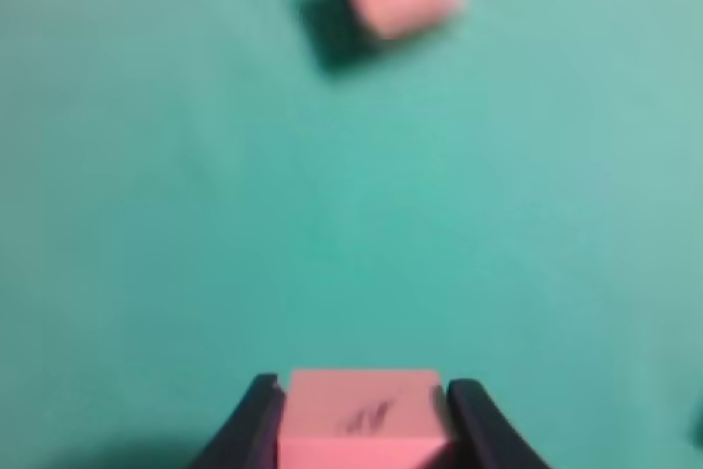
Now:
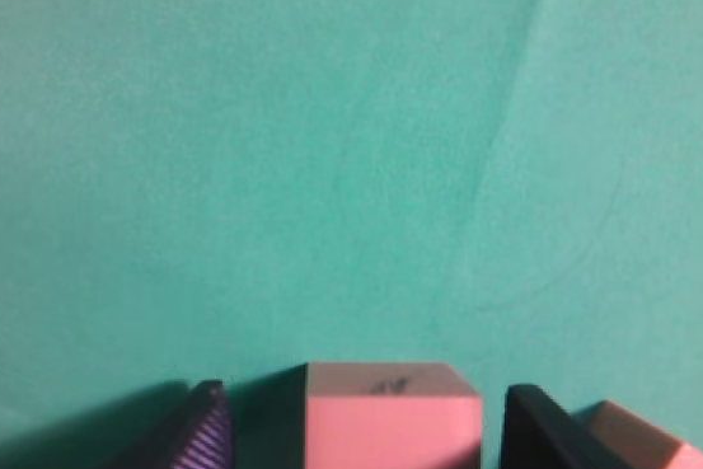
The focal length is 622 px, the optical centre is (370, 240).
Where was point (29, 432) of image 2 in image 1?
out of view
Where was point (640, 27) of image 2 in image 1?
out of view
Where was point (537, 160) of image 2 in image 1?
out of view
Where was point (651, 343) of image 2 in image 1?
out of view
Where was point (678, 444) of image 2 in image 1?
out of view
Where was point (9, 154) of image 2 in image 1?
out of view
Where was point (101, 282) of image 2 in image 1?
out of view
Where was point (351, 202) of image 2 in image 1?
out of view
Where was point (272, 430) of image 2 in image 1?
out of view
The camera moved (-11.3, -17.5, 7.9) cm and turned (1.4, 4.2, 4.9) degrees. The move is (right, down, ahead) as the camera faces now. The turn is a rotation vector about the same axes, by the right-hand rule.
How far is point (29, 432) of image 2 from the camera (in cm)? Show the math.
Match in image 1: out of view, so can't triangulate
Depth ≈ 13.1 cm
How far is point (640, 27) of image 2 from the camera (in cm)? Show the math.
Match in image 1: out of view, so can't triangulate
Depth ≈ 13.9 cm
